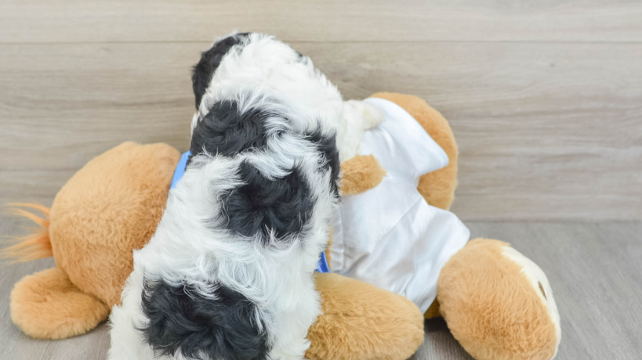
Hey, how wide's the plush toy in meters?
0.199 meters
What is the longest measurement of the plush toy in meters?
0.403 meters
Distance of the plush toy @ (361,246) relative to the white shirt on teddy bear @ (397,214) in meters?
0.035 meters
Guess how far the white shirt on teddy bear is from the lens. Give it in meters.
0.544 meters
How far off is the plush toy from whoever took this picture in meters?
0.539 meters
